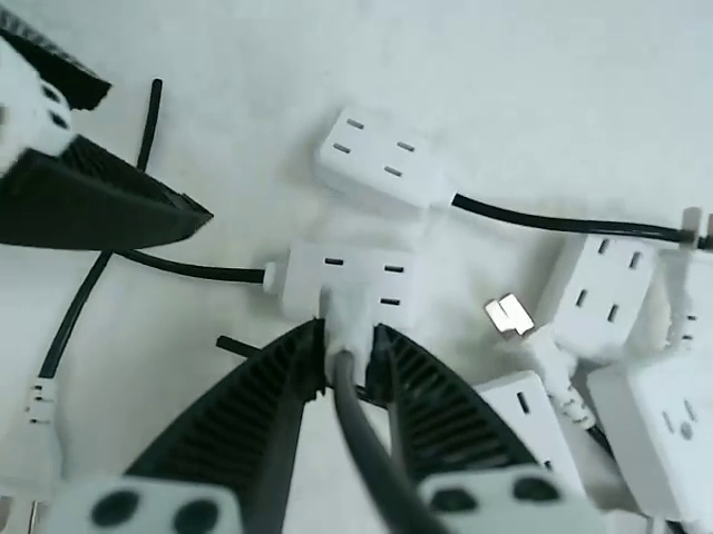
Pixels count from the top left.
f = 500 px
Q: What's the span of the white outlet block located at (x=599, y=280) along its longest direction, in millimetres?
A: 46 millimetres
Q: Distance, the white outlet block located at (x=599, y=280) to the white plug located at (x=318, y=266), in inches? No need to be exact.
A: 4 inches
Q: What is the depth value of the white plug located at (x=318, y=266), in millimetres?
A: 186 millimetres
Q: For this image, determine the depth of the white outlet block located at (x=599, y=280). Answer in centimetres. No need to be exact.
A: 18 centimetres
